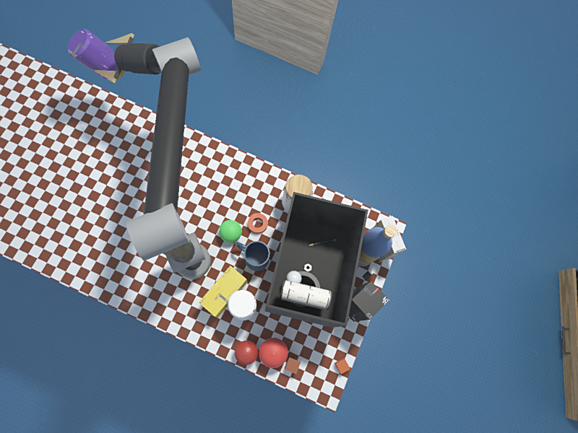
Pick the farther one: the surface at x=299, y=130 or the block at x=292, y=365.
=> surface at x=299, y=130
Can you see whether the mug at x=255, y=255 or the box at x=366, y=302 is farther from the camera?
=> mug
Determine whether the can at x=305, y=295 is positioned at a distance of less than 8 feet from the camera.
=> yep
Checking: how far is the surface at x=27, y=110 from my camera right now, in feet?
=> 4.4
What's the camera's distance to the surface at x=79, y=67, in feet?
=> 7.9
